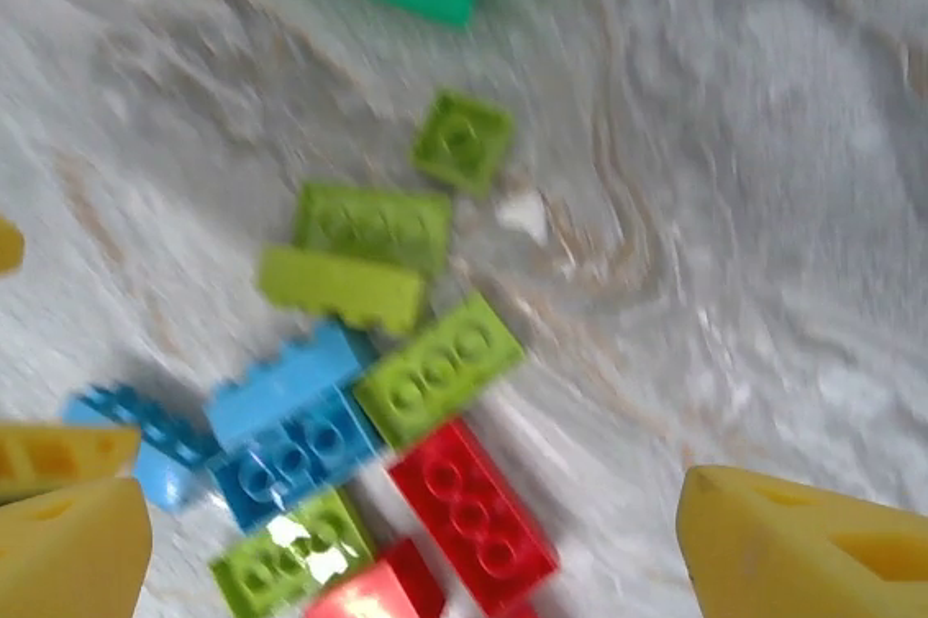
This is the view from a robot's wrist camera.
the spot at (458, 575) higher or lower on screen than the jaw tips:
Lower.
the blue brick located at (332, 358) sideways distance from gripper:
2.8 centimeters to the left.
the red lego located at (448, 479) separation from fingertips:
15.0 centimeters.
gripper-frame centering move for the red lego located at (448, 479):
1.5 centimeters to the right, 10.2 centimeters down.
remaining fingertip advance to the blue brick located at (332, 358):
13.0 centimeters.
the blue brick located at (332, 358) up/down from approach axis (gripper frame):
6.2 centimeters down.
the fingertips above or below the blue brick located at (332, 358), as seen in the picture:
Below.
